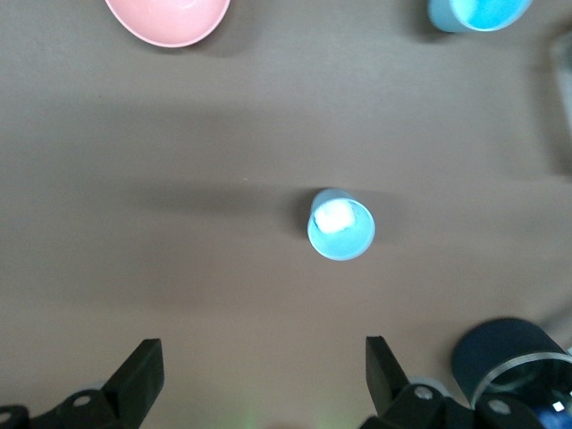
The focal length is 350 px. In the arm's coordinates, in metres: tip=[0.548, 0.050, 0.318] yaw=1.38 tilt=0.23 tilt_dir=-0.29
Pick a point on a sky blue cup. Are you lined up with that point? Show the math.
Sky blue cup: pixel (451, 15)
Where the gripper would land: (283, 179)
Error right in the image ~ 0.174 m
Error up in the image ~ 0.183 m
Image right, in the arm's axes = (cos(yaw), sin(yaw)) = (cos(1.38), sin(1.38)) = (0.190, 0.982)
Image up, in the arm's axes = (-sin(yaw), cos(yaw)) = (-0.982, 0.190)
Move = error right * image right + error up * image up = 0.174 * (0.190, 0.982) + 0.183 * (-0.982, 0.190) = (-0.147, 0.206) m
Target = tip + move = (0.548, 0.050) + (-0.147, 0.206) = (0.401, 0.256) m
Distance to move = sqrt((-0.147)**2 + 0.206**2) = 0.253 m
Lined up (within 0.02 m)? 0.253 >= 0.02, so no
